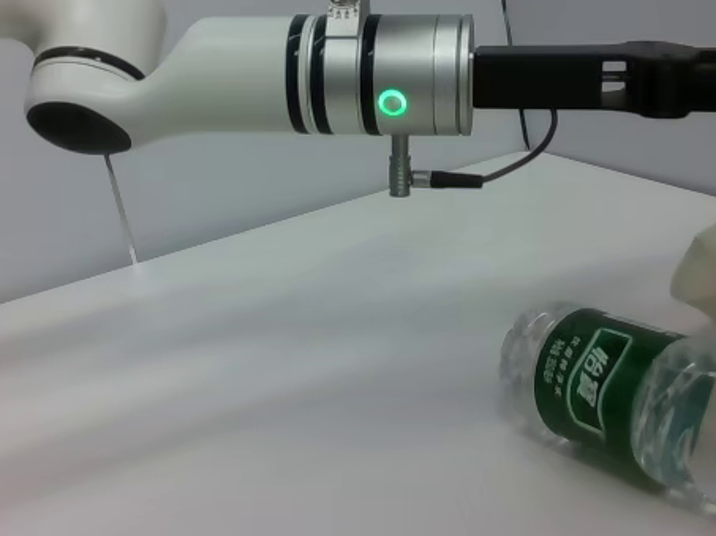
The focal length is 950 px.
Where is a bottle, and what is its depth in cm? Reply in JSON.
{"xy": [697, 416], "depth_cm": 36.4}
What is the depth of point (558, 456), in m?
0.429
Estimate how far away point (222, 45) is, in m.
0.433
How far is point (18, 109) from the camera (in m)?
0.807
